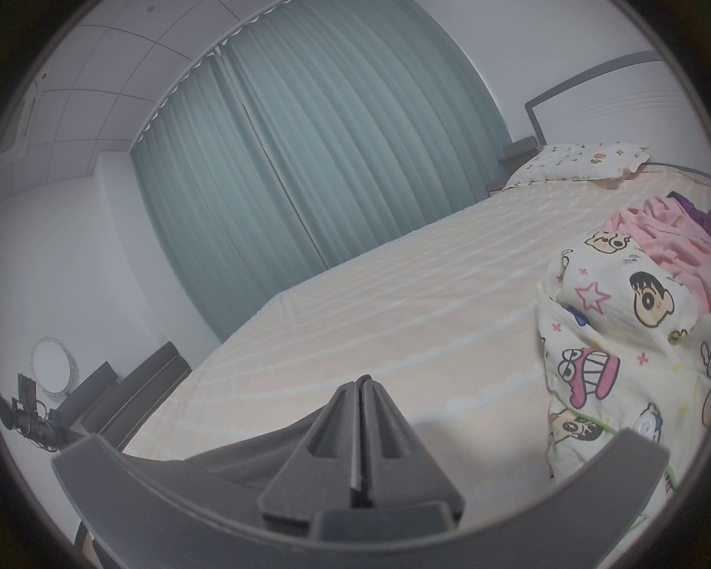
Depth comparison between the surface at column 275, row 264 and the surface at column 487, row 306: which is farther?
surface at column 275, row 264
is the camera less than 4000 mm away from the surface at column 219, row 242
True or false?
True
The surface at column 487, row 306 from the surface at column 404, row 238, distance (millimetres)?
725
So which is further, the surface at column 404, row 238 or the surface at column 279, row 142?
surface at column 279, row 142
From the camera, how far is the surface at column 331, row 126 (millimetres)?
1068
